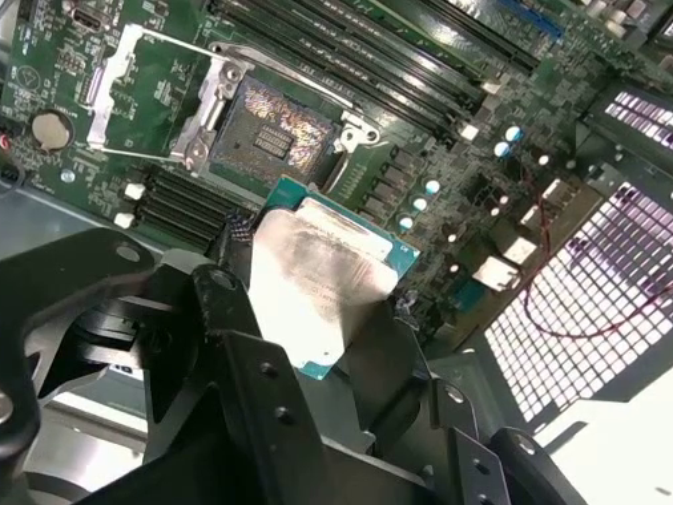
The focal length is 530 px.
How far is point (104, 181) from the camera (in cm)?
31.2
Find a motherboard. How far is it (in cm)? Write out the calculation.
Pixel: (158, 113)
Edges: (13, 155), (575, 155)
Apparent span = 575 - 13 = 562 px
True span ≈ 32.0 cm
Distance from the camera = focal length * true span / apparent span = 530 * 32.0 / 562 = 30.2 cm
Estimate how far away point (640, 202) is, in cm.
25.2
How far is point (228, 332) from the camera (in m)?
0.09
